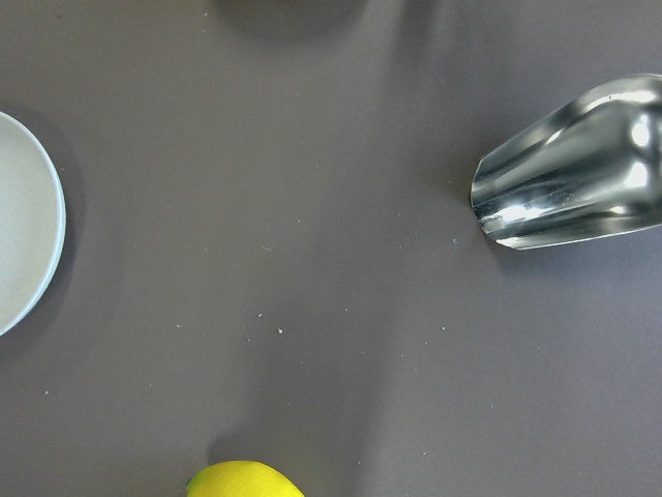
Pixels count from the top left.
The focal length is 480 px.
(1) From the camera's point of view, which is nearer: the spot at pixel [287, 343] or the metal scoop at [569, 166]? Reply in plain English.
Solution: the metal scoop at [569, 166]
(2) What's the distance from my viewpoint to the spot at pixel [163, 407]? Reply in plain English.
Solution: Around 36.1cm.
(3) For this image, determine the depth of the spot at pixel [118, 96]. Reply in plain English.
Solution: 39.4cm.
